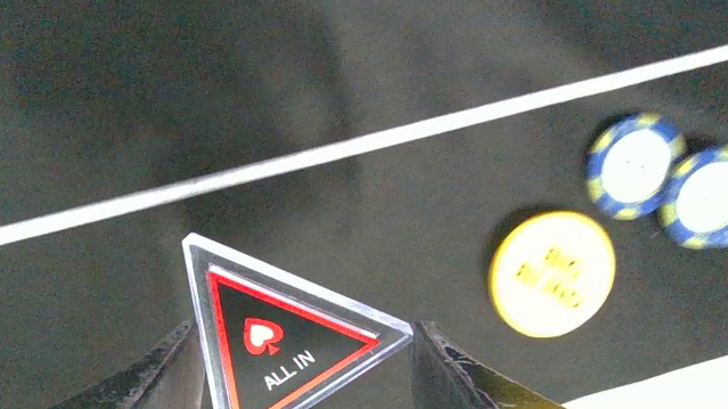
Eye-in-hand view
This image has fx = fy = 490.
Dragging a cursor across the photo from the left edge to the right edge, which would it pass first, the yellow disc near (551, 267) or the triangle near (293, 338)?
the triangle
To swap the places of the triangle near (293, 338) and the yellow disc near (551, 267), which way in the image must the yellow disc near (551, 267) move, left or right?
left
